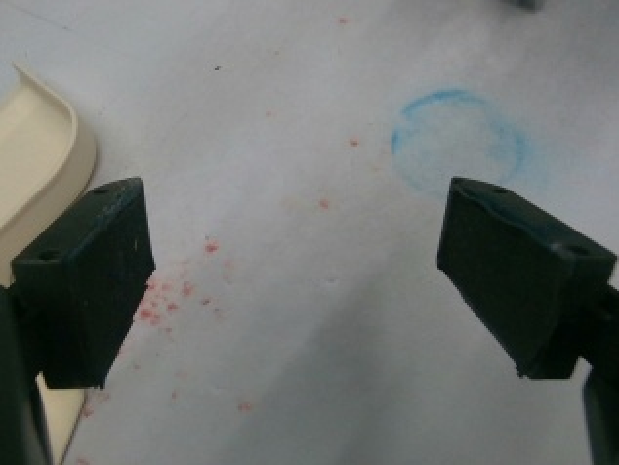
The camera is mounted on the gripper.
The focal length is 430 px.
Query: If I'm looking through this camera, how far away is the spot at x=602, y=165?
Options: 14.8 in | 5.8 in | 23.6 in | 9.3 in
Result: 5.8 in
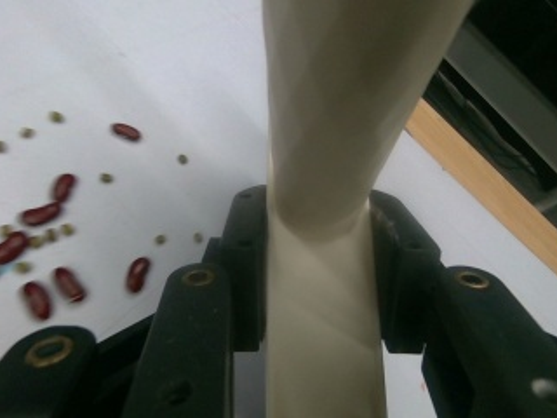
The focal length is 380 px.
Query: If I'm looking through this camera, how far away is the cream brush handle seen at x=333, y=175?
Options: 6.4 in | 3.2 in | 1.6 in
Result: 3.2 in
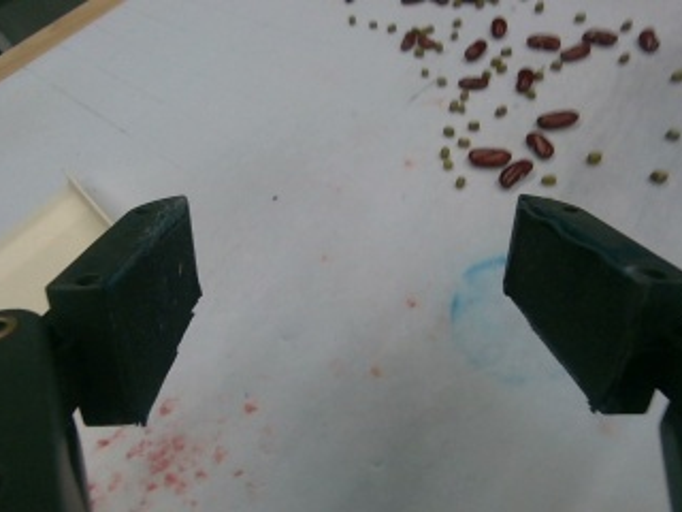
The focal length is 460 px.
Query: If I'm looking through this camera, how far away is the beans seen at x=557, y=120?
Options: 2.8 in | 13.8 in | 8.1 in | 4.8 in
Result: 8.1 in
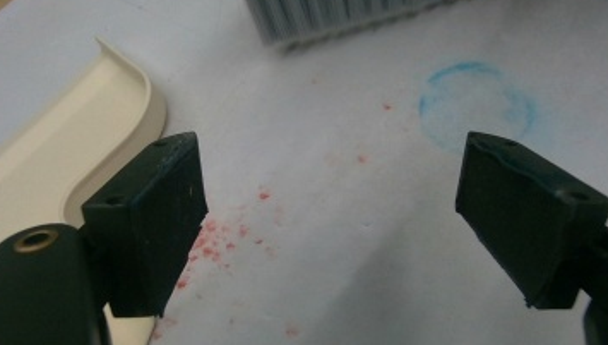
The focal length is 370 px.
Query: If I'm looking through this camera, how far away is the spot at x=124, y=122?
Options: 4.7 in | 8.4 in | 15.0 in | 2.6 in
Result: 8.4 in
